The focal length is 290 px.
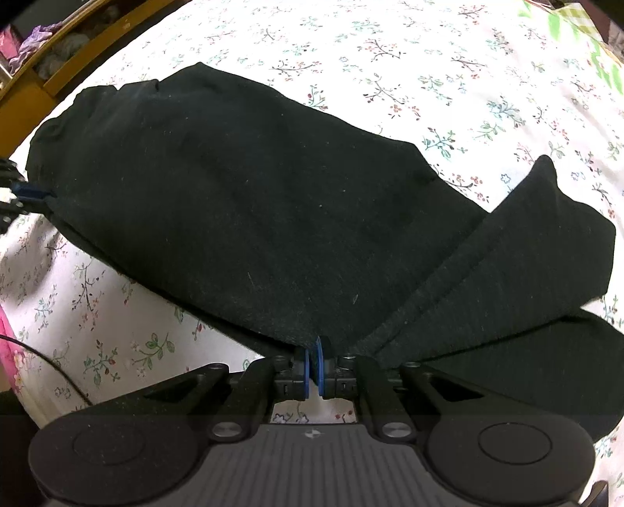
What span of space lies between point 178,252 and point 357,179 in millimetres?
131

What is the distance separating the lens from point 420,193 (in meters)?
0.18

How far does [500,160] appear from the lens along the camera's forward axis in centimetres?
18.9

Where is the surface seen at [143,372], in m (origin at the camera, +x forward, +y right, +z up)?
(0.169, -0.120, -0.068)

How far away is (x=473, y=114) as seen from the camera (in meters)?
0.20

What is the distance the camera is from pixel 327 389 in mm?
95

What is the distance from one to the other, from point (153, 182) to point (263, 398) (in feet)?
0.67

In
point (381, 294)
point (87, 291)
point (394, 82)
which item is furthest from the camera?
point (394, 82)

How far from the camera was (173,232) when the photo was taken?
184mm

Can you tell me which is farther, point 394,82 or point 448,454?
point 394,82

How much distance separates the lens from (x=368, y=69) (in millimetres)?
240

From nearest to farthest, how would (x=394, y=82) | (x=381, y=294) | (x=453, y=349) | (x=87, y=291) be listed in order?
(x=453, y=349) → (x=381, y=294) → (x=87, y=291) → (x=394, y=82)

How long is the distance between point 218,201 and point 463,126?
0.21m

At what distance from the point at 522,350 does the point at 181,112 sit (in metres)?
0.32

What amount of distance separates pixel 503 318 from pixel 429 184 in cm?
10.5

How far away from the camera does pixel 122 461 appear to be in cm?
3.8

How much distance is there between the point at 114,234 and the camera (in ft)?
0.62

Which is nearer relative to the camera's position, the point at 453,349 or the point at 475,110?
the point at 453,349

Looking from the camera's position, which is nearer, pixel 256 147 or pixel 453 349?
pixel 453 349

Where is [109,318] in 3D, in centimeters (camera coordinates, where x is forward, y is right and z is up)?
(18.4, -16.2, -3.3)

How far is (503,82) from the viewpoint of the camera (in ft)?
0.70

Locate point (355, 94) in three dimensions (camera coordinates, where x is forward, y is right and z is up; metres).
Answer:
(0.228, 0.039, 0.170)

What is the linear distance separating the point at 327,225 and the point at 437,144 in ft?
0.40
